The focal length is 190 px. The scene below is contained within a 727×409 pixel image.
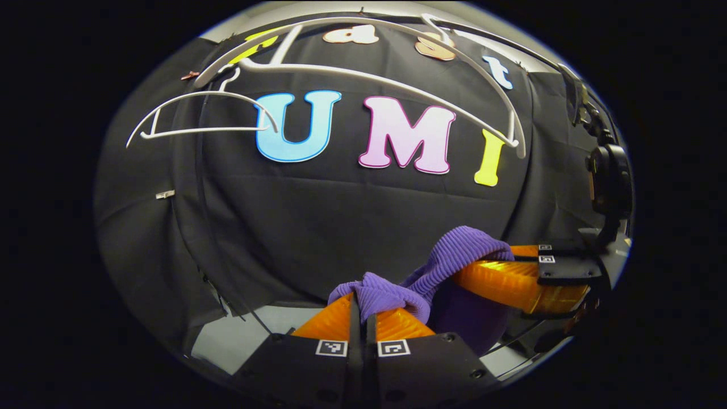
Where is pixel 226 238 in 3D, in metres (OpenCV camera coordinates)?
(-0.558, 0.142, 0.583)

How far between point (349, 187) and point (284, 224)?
0.26 meters

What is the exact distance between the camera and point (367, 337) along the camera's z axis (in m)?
0.07

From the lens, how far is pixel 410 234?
2.033 feet

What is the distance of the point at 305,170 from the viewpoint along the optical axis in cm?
52.9

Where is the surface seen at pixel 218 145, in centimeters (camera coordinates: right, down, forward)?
(-53.3, -25.9, 47.3)

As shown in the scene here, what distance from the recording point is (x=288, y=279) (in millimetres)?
659

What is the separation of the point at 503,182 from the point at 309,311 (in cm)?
112.3

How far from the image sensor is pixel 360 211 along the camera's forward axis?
0.58m

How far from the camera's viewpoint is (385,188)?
56.2cm

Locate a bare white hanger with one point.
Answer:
(397, 85)

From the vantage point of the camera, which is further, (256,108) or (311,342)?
(256,108)

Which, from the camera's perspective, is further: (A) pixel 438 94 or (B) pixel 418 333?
(A) pixel 438 94

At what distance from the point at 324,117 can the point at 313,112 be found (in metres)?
0.04

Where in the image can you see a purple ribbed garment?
(448, 261)

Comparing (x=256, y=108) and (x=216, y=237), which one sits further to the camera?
(x=216, y=237)

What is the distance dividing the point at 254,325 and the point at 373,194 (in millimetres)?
987

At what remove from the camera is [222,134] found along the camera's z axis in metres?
0.47

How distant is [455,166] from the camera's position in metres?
0.56
